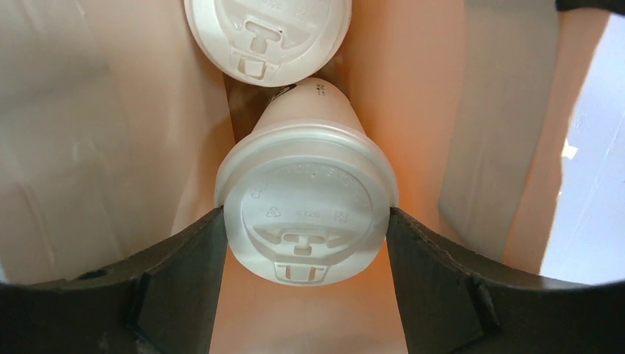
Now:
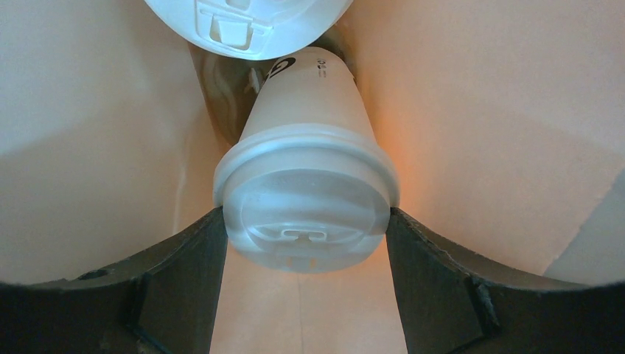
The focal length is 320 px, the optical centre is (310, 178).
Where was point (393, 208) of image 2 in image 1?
on the gripper
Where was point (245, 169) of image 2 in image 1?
moved
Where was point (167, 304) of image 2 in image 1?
on the gripper
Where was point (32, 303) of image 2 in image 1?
on the gripper
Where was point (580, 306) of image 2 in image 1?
on the gripper
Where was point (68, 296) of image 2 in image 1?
on the gripper
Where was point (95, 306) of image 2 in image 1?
on the gripper
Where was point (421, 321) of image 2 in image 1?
on the gripper
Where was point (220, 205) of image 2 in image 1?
on the gripper
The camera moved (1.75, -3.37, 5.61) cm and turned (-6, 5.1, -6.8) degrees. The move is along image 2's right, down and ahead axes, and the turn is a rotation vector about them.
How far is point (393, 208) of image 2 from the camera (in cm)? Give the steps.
In image 1: it moves with the camera, so can't triangulate
Estimated depth ≈ 13.1 cm
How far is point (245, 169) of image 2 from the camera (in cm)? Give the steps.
In image 1: it moved, so can't triangulate
Estimated depth ≈ 13.0 cm
